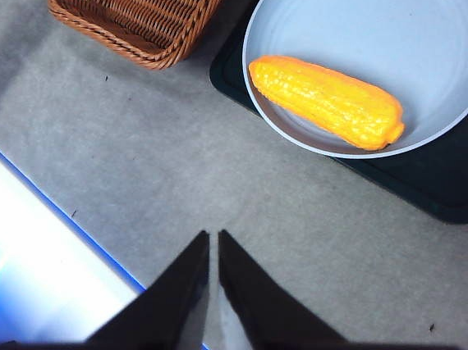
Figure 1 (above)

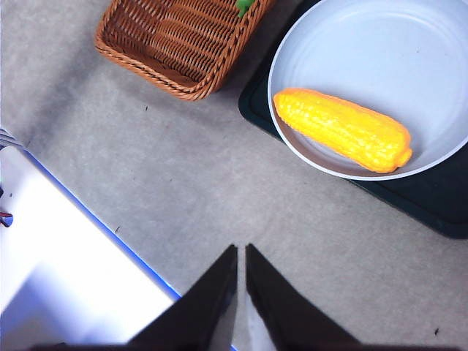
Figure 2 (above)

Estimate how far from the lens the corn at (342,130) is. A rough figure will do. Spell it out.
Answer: Twenty-nine centimetres.
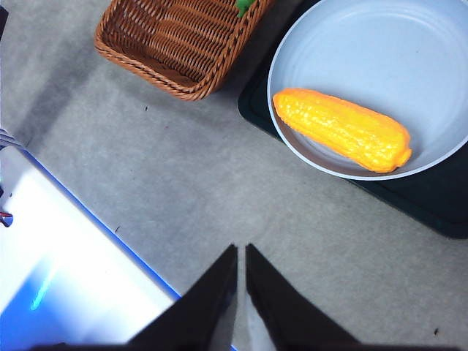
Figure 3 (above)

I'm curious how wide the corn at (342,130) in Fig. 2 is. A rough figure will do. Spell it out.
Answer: Five centimetres.
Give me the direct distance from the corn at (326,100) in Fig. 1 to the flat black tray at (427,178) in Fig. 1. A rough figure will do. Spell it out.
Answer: Ten centimetres.
